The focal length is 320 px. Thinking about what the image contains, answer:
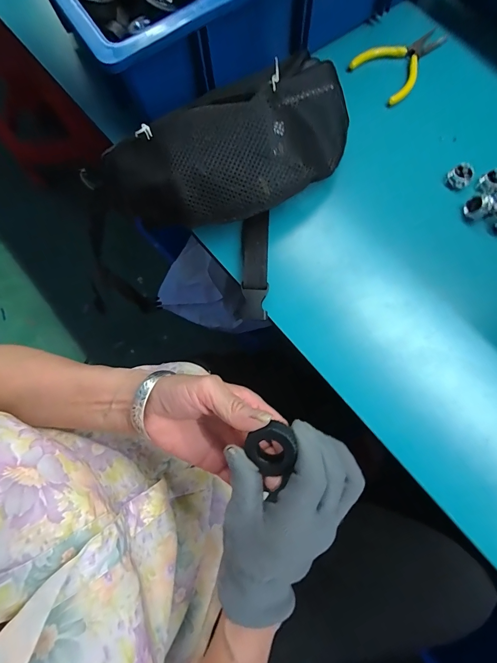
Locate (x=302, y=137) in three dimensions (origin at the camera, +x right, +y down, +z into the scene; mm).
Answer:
(54, -195, 321)

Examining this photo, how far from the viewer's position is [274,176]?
30.8 centimetres

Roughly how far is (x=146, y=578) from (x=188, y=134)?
0.389m

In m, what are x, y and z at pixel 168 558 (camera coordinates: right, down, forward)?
(-0.072, 0.205, 0.290)

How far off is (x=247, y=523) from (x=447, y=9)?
2.224 feet

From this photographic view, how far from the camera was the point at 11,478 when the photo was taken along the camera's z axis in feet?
0.644

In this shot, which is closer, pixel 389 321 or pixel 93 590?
pixel 93 590

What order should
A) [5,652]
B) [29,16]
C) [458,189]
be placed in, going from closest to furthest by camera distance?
[5,652] < [458,189] < [29,16]

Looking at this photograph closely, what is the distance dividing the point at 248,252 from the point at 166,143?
126 mm

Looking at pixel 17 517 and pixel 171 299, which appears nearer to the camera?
pixel 17 517

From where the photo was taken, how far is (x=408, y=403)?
1.013ft

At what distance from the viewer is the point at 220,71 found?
34.4cm

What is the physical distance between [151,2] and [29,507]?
46.7 centimetres

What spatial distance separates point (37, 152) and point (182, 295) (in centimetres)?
113.5

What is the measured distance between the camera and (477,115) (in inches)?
16.55

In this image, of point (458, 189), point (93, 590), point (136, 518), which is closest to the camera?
point (93, 590)

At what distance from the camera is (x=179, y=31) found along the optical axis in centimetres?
28.3

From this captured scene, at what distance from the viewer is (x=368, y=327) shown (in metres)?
0.331

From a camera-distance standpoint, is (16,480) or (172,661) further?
(172,661)

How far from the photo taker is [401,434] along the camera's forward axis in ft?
0.989

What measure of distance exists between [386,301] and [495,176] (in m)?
0.181

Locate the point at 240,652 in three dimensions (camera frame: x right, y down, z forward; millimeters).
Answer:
(-5, 230, 230)

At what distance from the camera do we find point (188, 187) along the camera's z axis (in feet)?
0.962
